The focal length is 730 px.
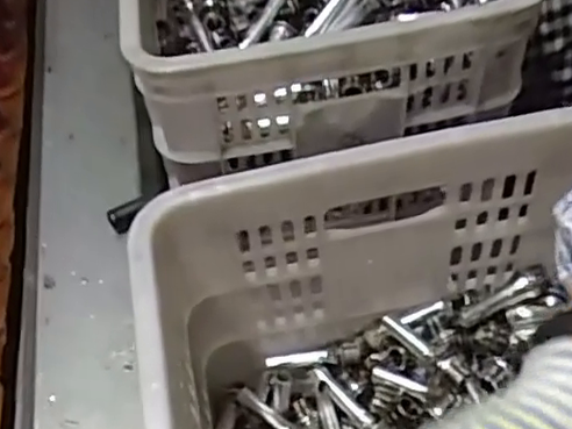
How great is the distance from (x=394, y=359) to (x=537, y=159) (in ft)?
0.675

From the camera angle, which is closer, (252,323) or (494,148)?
(494,148)

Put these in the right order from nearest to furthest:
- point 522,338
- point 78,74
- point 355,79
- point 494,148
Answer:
point 494,148
point 522,338
point 355,79
point 78,74

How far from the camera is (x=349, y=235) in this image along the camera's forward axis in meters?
0.551

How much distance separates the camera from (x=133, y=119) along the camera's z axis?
690 mm

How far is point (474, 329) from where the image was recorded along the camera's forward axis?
60.1 centimetres

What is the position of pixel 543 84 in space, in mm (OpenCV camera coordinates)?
(274, -139, 782)

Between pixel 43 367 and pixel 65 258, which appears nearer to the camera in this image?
pixel 43 367

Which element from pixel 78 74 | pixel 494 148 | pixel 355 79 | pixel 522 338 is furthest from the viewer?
pixel 78 74

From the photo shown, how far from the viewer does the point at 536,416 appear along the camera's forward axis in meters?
0.279

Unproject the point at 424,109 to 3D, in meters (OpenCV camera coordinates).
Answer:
(0.126, -0.095, 0.665)

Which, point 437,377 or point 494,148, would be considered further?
point 437,377

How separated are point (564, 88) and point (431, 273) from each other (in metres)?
0.318

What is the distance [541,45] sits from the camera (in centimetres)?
74.6

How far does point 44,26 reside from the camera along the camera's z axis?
89.1 cm

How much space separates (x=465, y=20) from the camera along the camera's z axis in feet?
1.943

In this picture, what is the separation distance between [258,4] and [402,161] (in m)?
0.297

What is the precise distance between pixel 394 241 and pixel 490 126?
0.120 metres

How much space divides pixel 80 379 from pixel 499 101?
441 millimetres

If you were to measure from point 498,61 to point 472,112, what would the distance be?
5.7cm

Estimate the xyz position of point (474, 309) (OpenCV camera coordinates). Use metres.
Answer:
(0.154, 0.078, 0.597)

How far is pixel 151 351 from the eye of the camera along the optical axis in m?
0.403

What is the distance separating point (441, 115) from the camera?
0.672 m
